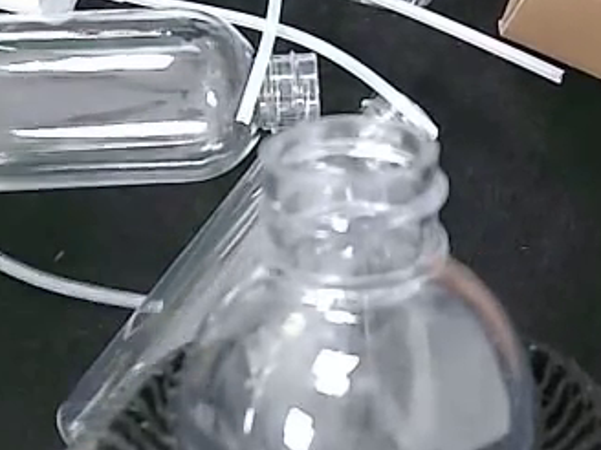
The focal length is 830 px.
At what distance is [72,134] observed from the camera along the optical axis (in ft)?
0.67

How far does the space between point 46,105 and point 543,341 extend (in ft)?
0.46

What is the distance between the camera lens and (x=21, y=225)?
229 mm

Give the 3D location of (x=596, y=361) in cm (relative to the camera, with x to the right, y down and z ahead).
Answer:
(7.9, 3.7, 21.7)

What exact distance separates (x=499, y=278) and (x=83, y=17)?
12.4cm

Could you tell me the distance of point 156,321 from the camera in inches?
8.54

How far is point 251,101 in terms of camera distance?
201 millimetres

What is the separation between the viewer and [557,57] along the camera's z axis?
21.3 cm

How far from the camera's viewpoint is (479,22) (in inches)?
8.77

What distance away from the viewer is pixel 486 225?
22.0 cm

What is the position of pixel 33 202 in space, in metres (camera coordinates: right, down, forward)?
(-0.070, -0.006, 0.229)

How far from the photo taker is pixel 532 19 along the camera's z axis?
0.641 feet

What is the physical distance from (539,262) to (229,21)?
0.10 m

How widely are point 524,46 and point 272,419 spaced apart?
0.15 m

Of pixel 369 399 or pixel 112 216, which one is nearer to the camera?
pixel 369 399

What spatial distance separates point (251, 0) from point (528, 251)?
0.10 m

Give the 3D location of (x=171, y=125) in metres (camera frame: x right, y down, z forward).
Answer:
(-0.031, -0.024, 0.203)

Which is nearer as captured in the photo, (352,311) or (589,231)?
(352,311)

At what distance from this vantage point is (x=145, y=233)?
227mm

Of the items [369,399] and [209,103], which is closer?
[369,399]

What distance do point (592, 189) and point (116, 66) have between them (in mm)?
126
